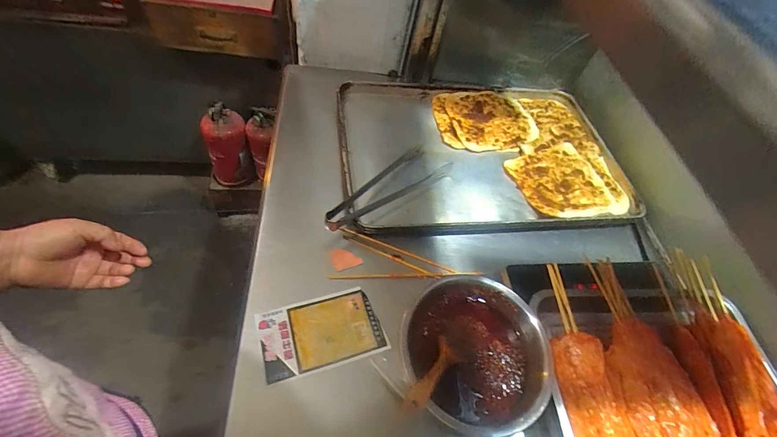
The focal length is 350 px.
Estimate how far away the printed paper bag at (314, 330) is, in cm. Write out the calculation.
Opposite edges: (261, 351), (378, 318)
Physical size ≈ 17.7 cm
Apparent size = √((378 − 261)² + (351 − 318)²) = 122 px
Depth = focal length × physical size / apparent size = 350 × 17.7 / 122 = 50.8 cm
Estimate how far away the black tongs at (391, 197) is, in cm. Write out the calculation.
Opposite edges: (325, 224), (451, 163)
Physical size ≈ 26.1 cm
Apparent size = √((451 − 325)² + (224 − 163)²) = 140 px
Depth = focal length × physical size / apparent size = 350 × 26.1 / 140 = 65.2 cm
